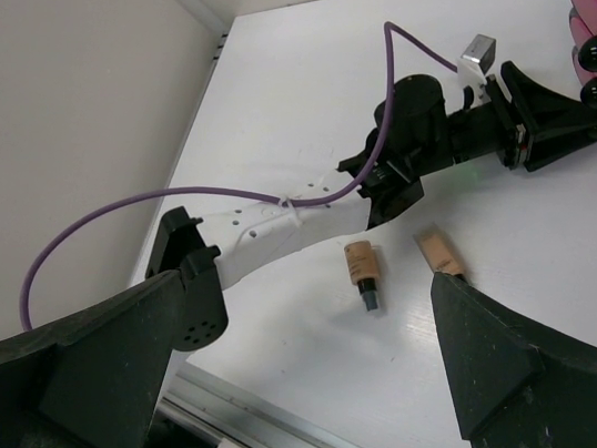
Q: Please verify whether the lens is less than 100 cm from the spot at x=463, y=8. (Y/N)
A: Y
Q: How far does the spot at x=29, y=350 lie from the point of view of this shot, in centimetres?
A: 8.1 cm
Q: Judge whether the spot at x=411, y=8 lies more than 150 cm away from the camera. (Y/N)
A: N
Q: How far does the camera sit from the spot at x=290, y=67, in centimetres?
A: 80.7 cm
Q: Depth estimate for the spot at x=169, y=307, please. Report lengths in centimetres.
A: 14.0 cm
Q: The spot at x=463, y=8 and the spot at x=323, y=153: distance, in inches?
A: 11.8 in
